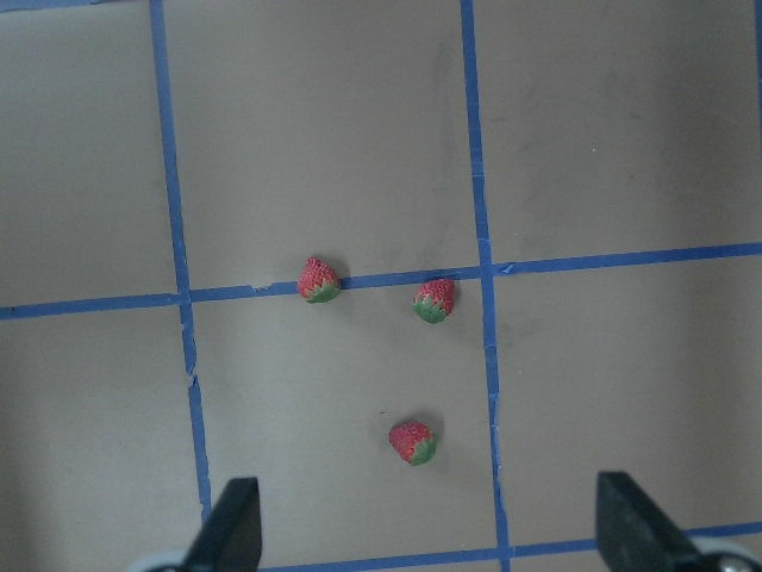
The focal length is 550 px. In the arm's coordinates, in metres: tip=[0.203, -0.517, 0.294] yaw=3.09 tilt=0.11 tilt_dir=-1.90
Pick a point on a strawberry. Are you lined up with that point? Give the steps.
Strawberry: pixel (411, 437)
Where the gripper would land: (392, 358)
Error right in the picture: about 0.013 m
Error up in the picture: about -0.059 m
Picture right, in the arm's axes = (cos(yaw), sin(yaw)) = (cos(3.09), sin(3.09)) = (-0.999, 0.052)
Picture up, in the arm's axes = (-sin(yaw), cos(yaw)) = (-0.052, -0.999)
Move = error right * picture right + error up * picture up = 0.013 * (-0.999, 0.052) + (-0.059) * (-0.052, -0.999) = (-0.010, 0.060) m
Target = tip + move = (0.203, -0.517) + (-0.010, 0.060) = (0.193, -0.457) m
Length of the move = sqrt((-0.010)^2 + 0.060^2) = 0.061 m
Lined up (within 0.02 m)? 0.061 >= 0.02, so no
